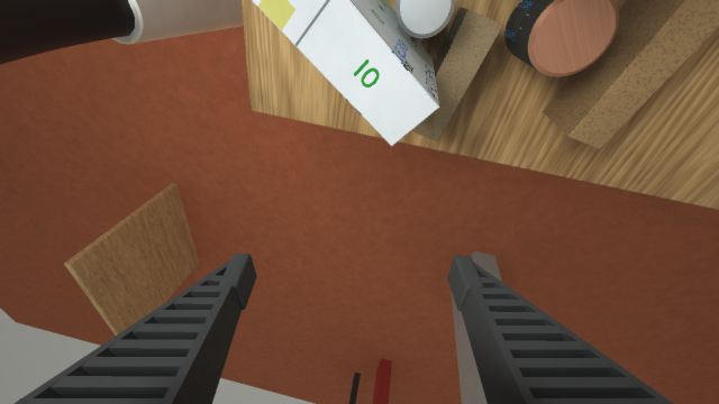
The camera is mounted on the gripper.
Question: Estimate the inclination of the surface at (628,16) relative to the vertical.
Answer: 0 degrees.

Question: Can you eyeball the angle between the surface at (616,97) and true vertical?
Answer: 90 degrees.

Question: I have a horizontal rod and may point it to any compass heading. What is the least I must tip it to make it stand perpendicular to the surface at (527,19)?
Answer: 0 degrees.

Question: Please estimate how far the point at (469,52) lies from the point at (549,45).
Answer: 3 inches.

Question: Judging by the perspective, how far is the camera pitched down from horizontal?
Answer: 53 degrees.

